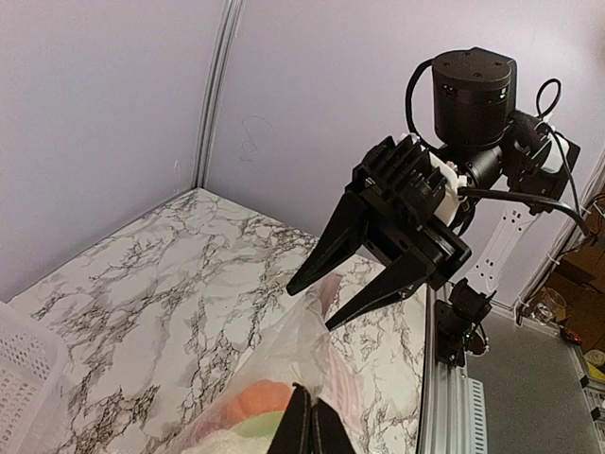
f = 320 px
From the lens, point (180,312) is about 0.508 meters away.
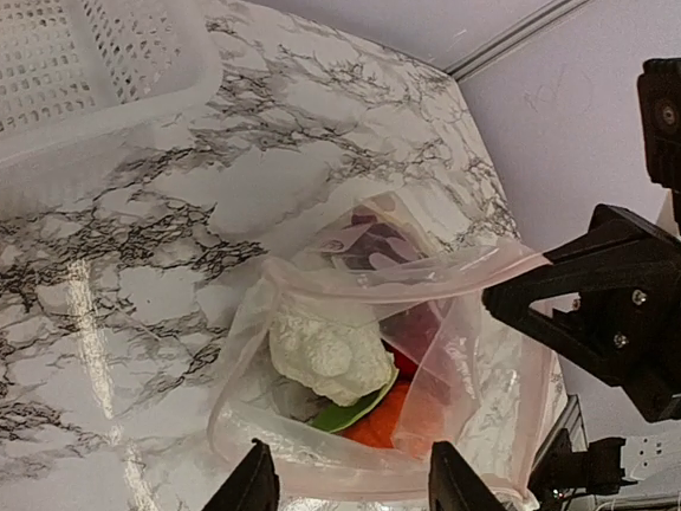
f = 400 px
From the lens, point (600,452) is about 0.462 meters away.
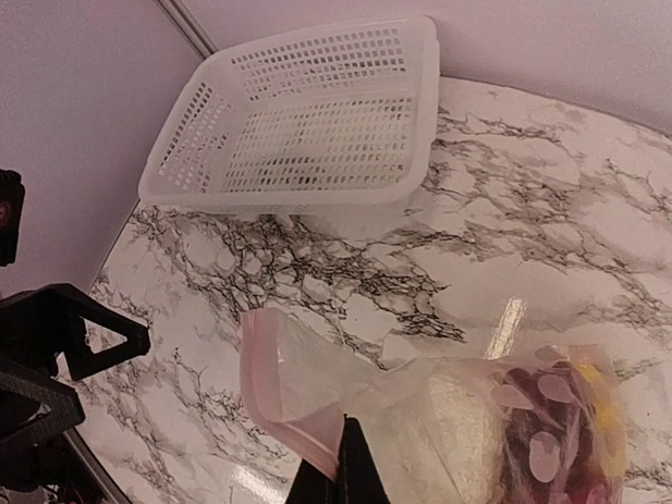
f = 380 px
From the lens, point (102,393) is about 0.451 meters away.
